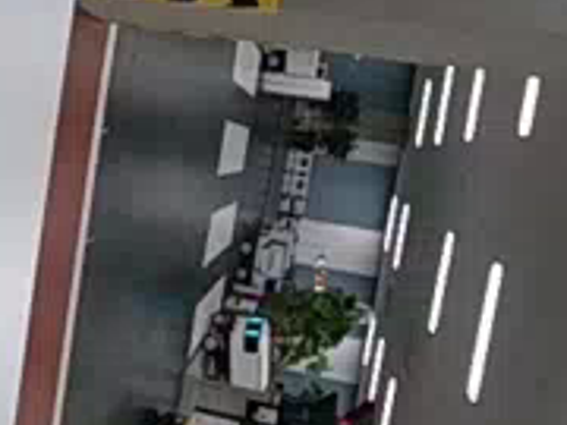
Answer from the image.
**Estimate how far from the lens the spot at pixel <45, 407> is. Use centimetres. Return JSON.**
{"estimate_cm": 306.3}

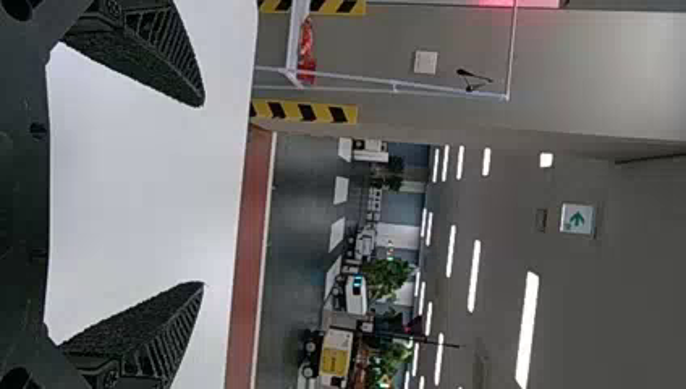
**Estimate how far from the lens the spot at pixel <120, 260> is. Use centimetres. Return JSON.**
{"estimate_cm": 30.9}

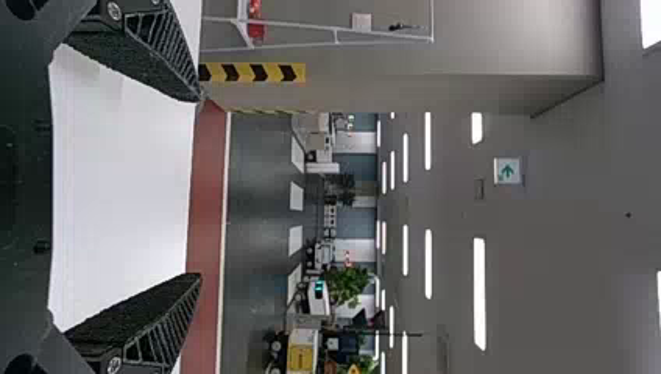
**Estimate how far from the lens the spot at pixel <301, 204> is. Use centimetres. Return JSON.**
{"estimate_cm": 819.9}

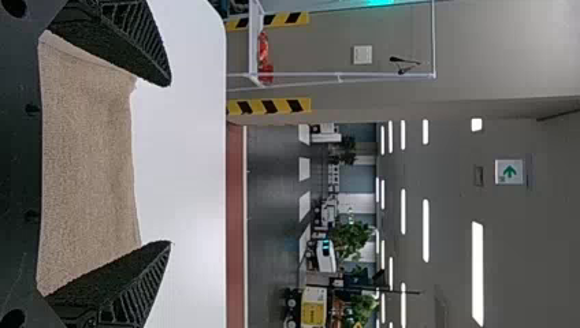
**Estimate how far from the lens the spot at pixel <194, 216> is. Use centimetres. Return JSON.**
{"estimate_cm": 47.5}

